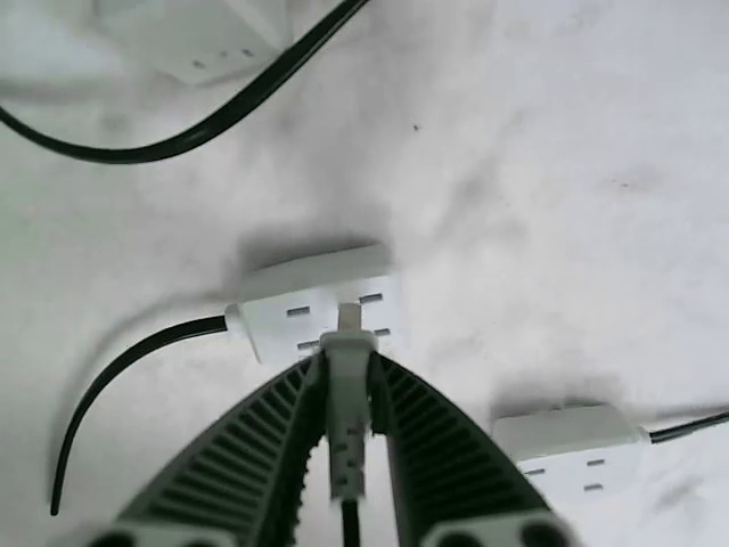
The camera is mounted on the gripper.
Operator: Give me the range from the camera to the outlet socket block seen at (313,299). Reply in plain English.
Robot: In camera coordinates, the outlet socket block seen at (313,299) has a depth of 6.2 inches.
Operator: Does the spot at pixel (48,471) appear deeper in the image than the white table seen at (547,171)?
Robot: Yes
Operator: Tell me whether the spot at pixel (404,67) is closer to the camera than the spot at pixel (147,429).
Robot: Yes
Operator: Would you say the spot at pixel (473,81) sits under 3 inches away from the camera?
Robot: No
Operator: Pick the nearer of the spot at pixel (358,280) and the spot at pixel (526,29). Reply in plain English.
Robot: Between the spot at pixel (526,29) and the spot at pixel (358,280), the nearer to the camera turns out to be the spot at pixel (526,29).
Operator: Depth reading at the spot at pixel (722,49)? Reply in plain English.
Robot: The camera sees the spot at pixel (722,49) at a depth of 5.3 inches.
